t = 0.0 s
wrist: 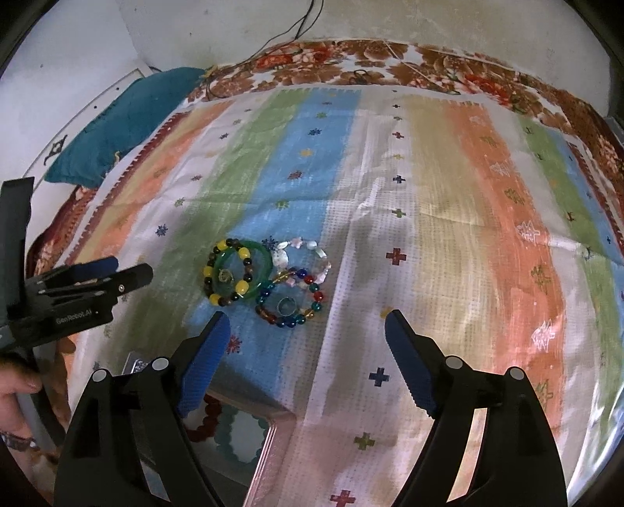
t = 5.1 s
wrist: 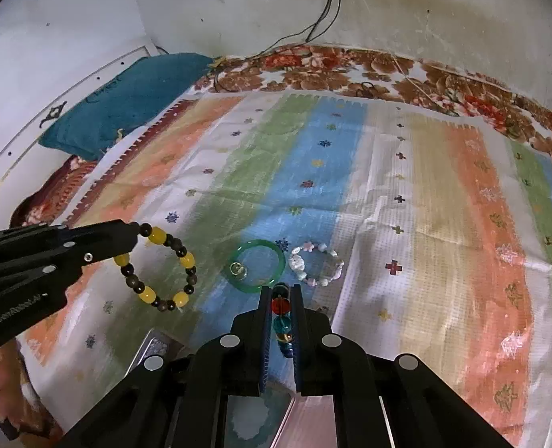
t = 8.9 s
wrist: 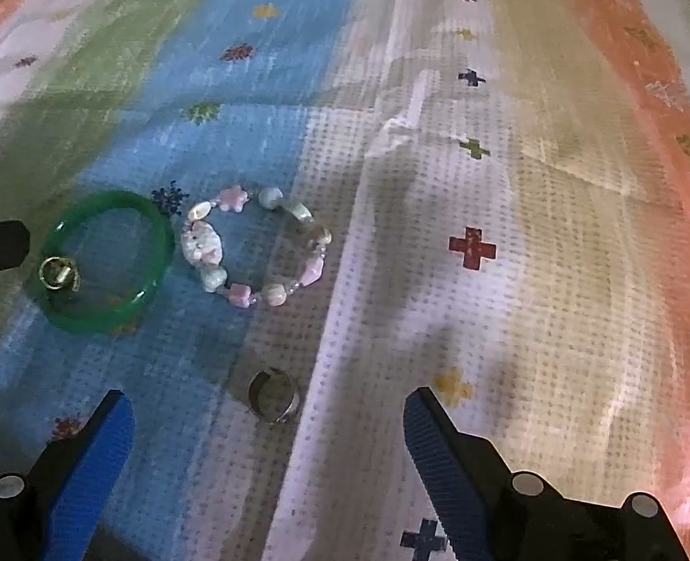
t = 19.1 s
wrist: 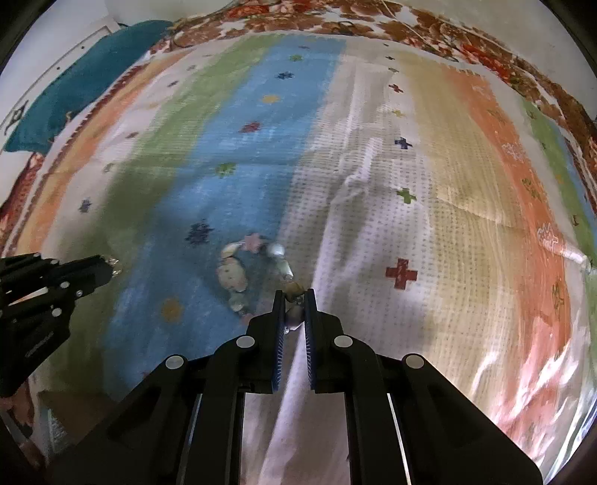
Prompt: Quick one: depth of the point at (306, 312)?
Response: 10 centimeters

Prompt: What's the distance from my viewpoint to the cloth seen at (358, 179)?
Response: 16 centimeters

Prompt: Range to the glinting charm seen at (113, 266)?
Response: 14 centimeters

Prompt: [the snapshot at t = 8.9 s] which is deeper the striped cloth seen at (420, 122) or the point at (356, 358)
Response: the striped cloth seen at (420, 122)

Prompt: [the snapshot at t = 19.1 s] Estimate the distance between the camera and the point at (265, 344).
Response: 8 centimeters

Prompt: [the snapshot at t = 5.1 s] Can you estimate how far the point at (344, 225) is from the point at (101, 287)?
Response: 37 centimeters

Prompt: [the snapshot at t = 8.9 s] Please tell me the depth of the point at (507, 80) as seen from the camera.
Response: 23 centimeters

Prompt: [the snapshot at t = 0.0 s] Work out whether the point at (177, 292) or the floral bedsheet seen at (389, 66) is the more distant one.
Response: the floral bedsheet seen at (389, 66)

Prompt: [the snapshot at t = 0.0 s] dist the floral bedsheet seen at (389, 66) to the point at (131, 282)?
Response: 74 centimeters

